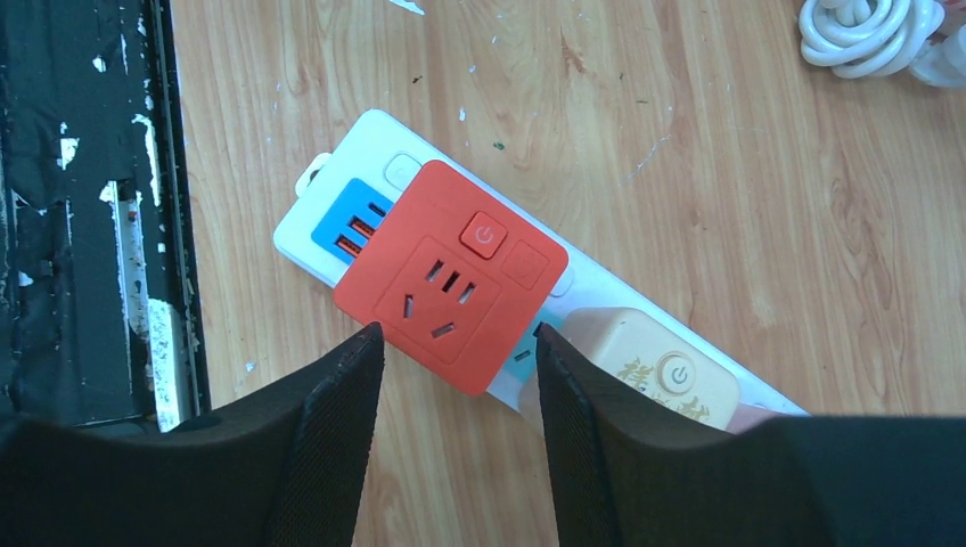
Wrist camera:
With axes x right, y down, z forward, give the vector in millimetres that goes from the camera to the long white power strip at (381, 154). -44, -52, 219
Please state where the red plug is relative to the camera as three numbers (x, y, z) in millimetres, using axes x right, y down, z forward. -8, 1, 162
